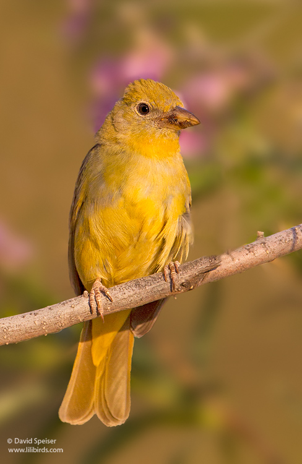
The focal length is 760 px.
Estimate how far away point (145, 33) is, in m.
0.377
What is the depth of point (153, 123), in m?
0.351
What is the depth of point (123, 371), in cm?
37.8
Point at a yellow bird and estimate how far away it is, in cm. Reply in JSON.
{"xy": [125, 237], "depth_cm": 34.9}
